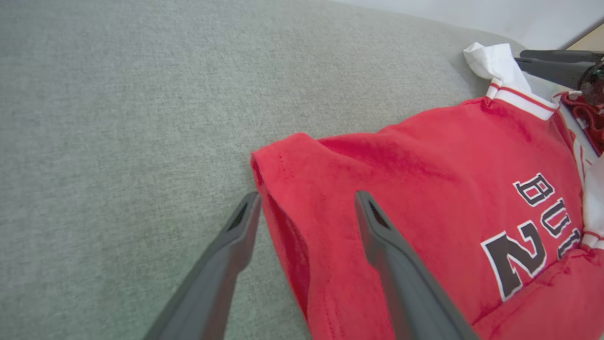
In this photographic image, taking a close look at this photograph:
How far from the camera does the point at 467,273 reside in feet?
0.480

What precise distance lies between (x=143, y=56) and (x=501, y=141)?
0.995ft

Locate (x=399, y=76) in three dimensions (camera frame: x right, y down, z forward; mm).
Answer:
(92, -89, 220)

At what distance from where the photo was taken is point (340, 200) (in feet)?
0.441

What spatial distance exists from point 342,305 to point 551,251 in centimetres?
20.0

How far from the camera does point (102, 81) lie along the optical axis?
0.418ft

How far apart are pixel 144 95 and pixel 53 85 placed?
46 mm

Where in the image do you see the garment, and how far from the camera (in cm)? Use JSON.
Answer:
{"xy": [331, 188], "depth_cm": 13.5}

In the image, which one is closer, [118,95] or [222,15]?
[118,95]

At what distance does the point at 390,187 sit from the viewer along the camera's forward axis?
15.1 centimetres

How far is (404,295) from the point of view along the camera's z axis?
0.205ft

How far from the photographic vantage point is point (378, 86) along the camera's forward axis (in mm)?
202

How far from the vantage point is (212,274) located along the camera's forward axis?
0.065 m

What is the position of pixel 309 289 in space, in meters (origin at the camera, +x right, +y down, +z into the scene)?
(0.003, 0.057, 0.112)

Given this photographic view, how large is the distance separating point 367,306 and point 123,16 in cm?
24.0

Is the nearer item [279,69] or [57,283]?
[57,283]

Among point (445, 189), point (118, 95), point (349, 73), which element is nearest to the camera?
point (118, 95)

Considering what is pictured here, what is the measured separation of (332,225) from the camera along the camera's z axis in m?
0.127
